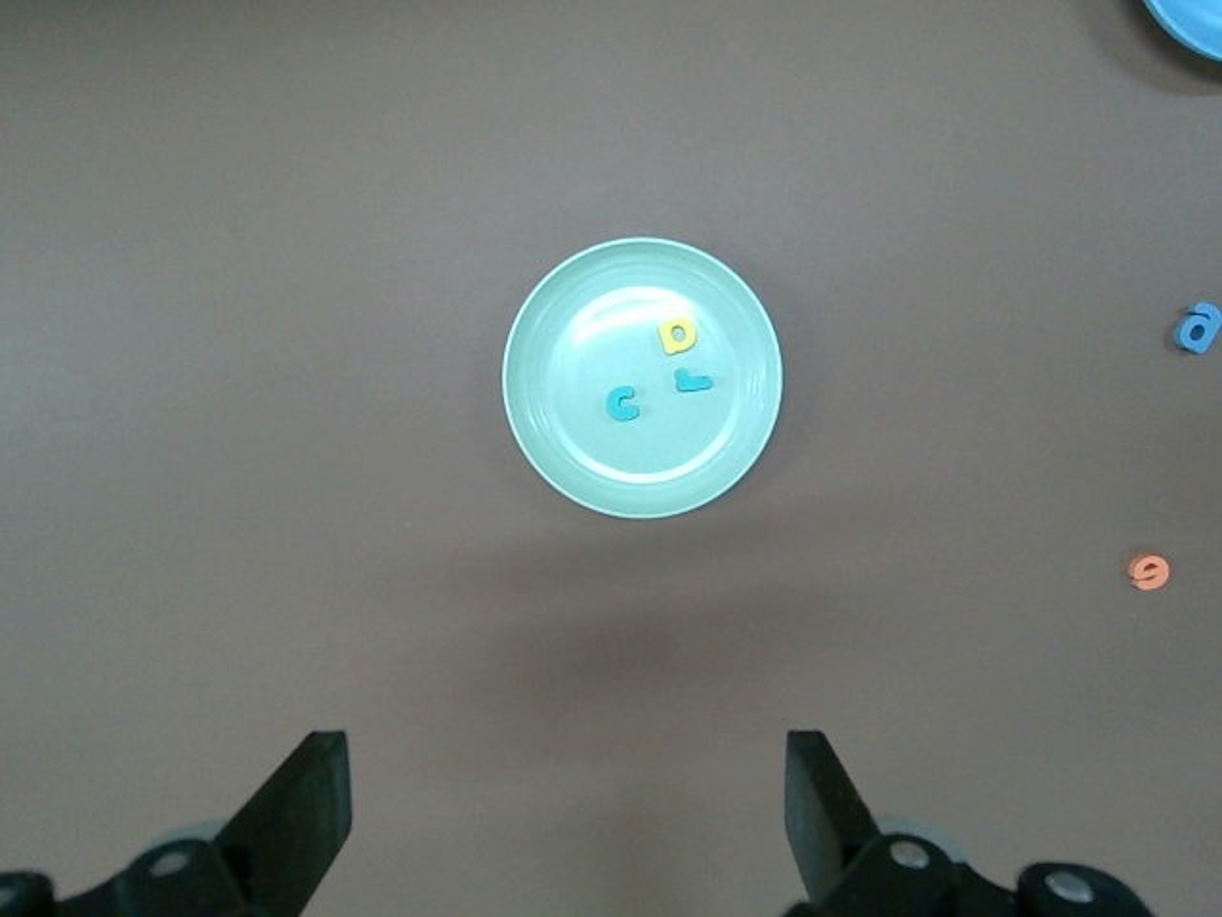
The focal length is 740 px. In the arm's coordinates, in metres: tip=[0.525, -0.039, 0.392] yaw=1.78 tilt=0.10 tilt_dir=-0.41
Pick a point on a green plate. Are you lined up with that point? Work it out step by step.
Green plate: pixel (642, 354)
Going straight down, the gripper lands at: (632, 463)
Error right in the image ≈ 0.009 m
Error up in the image ≈ 0.079 m
Image right, in the arm's axes = (cos(yaw), sin(yaw)) = (cos(1.78), sin(1.78)) = (-0.208, 0.978)
Image up, in the arm's axes = (-sin(yaw), cos(yaw)) = (-0.978, -0.208)
Move = error right × image right + error up × image up = 0.009 × (-0.208, 0.978) + 0.079 × (-0.978, -0.208) = (-0.079, -0.008) m
New position = tip + move = (0.525, -0.039) + (-0.079, -0.008) = (0.446, -0.047) m
Distance to move = √((-0.079)² + (-0.008)²) = 0.079 m
Lined up (within 0.02 m)? 0.079 ≥ 0.02, so no
